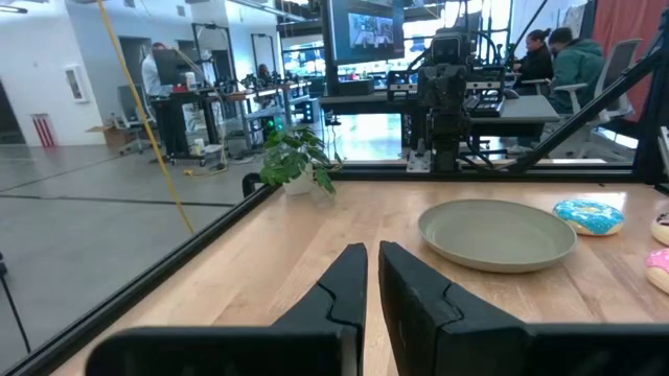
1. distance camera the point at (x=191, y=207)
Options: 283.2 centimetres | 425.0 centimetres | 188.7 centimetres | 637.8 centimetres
283.2 centimetres
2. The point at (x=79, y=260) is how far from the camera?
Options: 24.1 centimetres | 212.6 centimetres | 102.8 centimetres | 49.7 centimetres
212.6 centimetres
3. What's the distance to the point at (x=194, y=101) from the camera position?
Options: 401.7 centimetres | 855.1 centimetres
401.7 centimetres
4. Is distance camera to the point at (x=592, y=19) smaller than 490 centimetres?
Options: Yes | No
Yes
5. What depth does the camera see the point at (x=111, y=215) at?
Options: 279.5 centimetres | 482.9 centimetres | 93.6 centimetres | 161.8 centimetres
279.5 centimetres
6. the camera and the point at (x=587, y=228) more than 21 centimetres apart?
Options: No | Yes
Yes
